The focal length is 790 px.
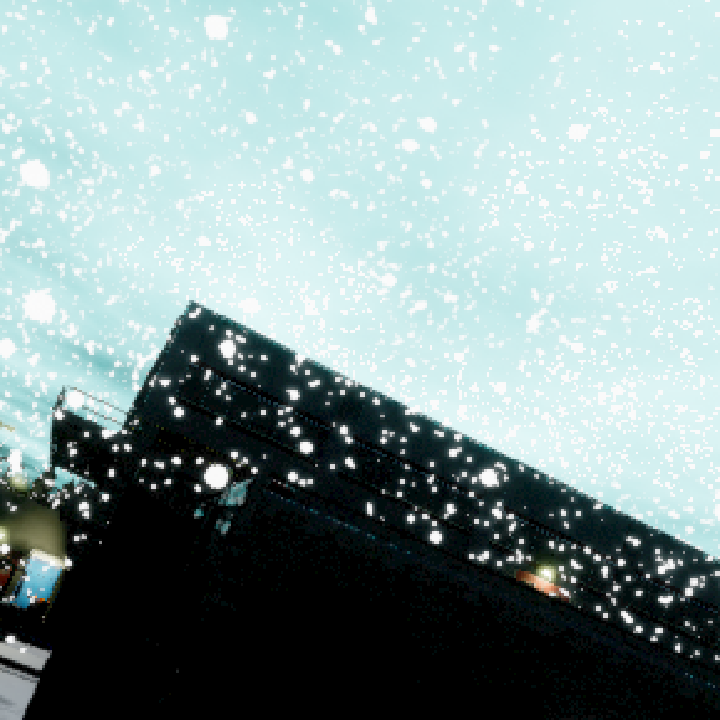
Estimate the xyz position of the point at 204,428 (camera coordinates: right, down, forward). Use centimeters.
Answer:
(-676, 311, 3343)

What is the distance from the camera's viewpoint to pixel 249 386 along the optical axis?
34.6 metres

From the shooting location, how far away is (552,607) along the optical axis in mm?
4605

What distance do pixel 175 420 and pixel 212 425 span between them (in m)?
1.62

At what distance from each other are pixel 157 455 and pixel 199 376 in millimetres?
5618

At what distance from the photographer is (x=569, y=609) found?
4.64 metres

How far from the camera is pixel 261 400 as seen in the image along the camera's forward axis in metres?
34.8

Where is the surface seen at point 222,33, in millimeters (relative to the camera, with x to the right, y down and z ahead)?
(-847, -1906, 4883)

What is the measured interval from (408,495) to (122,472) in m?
13.0

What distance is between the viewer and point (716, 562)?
41824mm

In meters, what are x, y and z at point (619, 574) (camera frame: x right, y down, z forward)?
(12.43, 10.72, 39.25)

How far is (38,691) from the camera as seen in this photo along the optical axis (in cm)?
481

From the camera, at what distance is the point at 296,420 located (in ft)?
116

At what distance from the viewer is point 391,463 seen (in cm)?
3645

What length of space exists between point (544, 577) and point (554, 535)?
2096mm

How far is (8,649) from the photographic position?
2031 cm

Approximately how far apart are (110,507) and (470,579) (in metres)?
27.9
